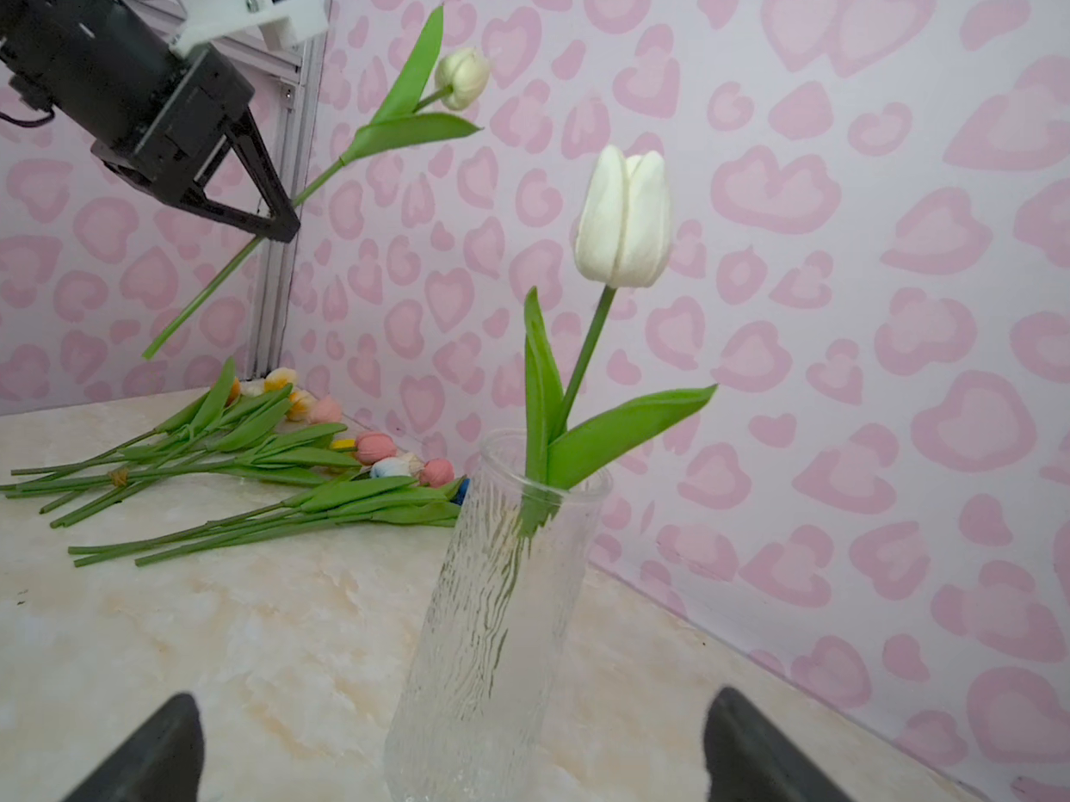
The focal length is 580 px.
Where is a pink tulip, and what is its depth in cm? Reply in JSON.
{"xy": [378, 447], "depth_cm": 60.8}
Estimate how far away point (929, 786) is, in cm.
43.3
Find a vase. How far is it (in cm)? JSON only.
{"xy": [469, 716], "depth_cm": 29.1}
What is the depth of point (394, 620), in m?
0.452
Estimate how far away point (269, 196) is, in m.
0.338
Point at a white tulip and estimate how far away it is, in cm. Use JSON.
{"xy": [624, 238], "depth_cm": 20.4}
